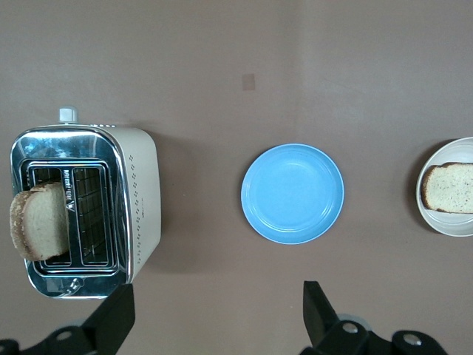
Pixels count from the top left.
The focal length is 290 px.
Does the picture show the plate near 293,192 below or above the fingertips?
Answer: Above
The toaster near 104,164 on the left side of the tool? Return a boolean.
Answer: True
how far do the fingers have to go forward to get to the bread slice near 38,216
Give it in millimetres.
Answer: 200 millimetres
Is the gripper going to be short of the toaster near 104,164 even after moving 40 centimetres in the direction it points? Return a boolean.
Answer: False
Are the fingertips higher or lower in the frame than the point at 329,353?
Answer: Higher
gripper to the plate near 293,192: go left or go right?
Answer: Right
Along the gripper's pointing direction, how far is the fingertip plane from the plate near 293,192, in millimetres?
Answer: 402 millimetres
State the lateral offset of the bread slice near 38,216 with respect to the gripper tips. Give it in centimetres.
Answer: 25 centimetres left
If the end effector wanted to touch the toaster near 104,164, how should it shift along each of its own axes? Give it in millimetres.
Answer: 167 millimetres left, then 65 millimetres up, then 217 millimetres forward
